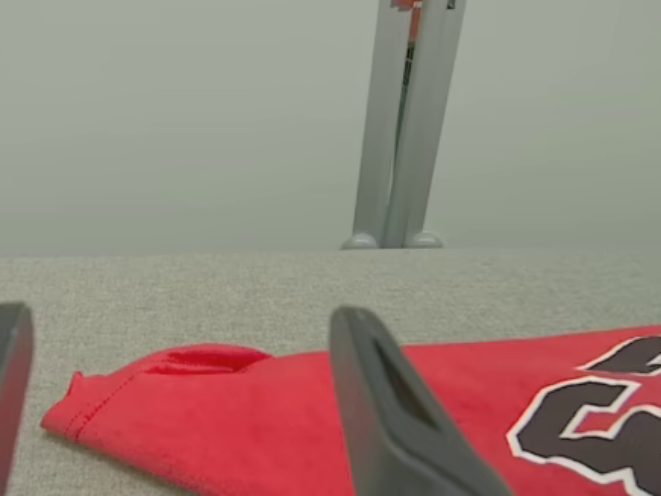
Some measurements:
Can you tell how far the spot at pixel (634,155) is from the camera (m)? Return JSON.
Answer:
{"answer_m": 0.832}
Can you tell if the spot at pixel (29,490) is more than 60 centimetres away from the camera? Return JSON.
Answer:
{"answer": false}
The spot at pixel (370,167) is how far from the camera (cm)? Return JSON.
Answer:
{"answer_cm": 78.0}
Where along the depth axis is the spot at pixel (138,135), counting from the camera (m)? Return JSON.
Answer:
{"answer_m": 0.710}
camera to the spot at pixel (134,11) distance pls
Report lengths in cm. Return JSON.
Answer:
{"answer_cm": 66.0}
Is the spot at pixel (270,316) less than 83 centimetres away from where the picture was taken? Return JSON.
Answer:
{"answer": true}
